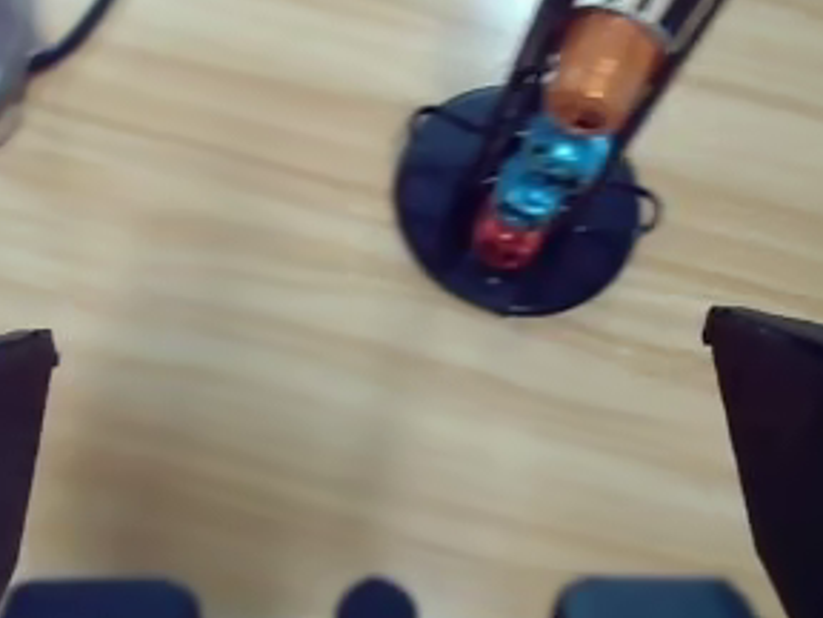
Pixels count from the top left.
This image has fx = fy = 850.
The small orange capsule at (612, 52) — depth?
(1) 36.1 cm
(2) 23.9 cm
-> (2)
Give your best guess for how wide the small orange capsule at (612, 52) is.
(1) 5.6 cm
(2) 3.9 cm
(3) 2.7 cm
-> (3)
